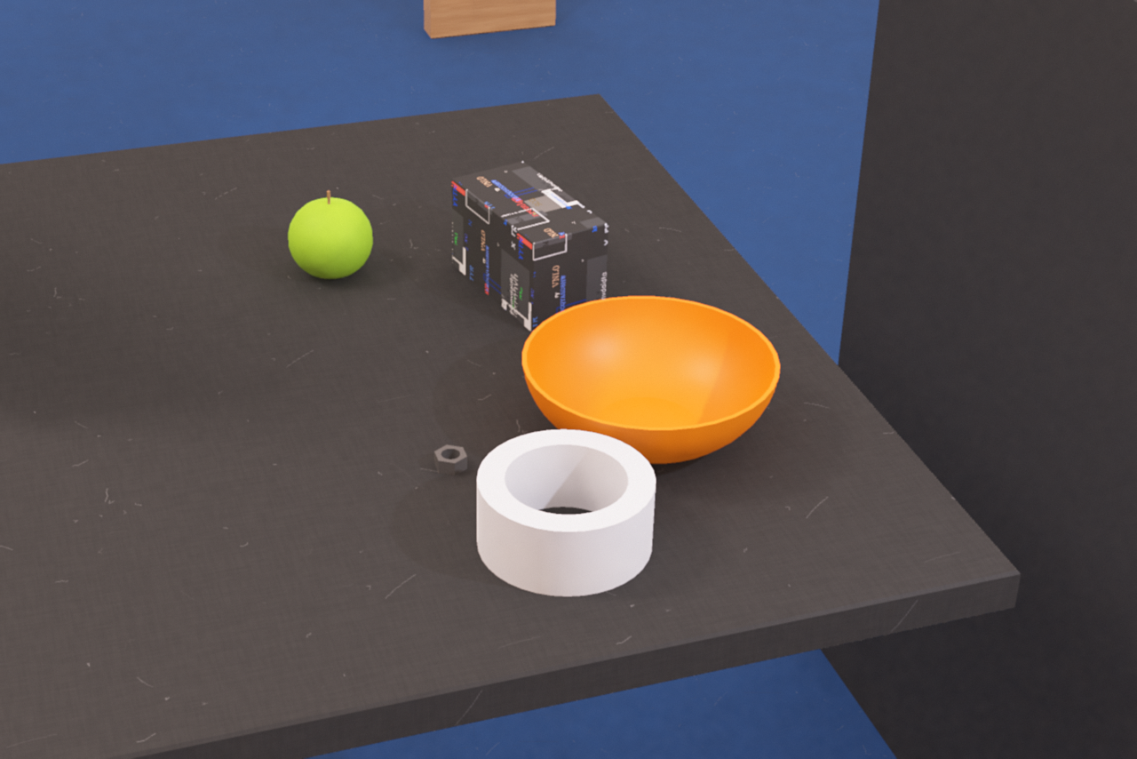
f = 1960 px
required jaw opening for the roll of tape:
0.11 metres
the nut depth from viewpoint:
1.28 metres
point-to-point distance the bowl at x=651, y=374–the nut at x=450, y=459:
0.17 metres
